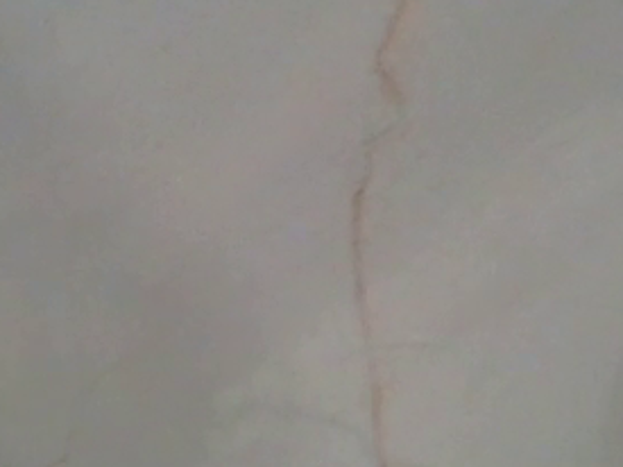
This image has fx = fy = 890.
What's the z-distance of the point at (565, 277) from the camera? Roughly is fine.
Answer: 6 inches
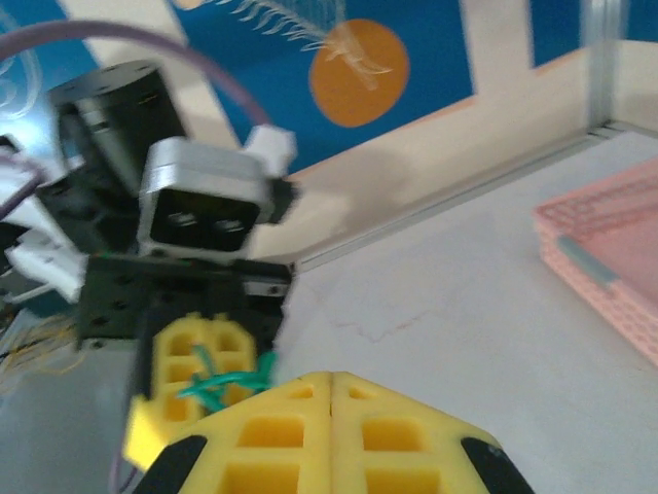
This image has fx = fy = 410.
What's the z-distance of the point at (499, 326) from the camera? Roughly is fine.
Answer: 19 inches
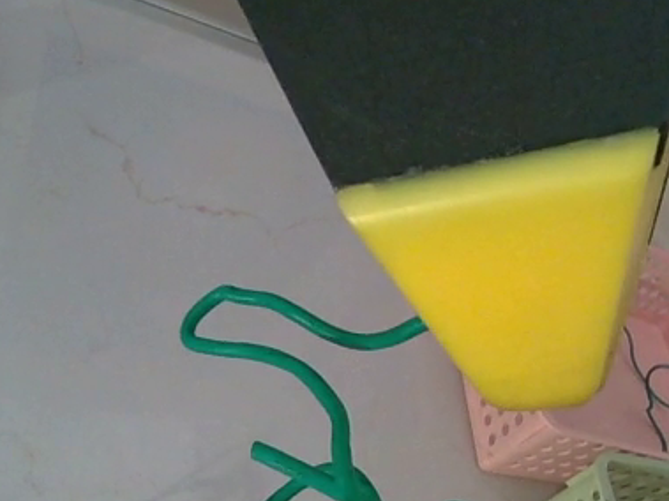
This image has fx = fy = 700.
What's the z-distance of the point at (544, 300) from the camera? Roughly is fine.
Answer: 3 inches
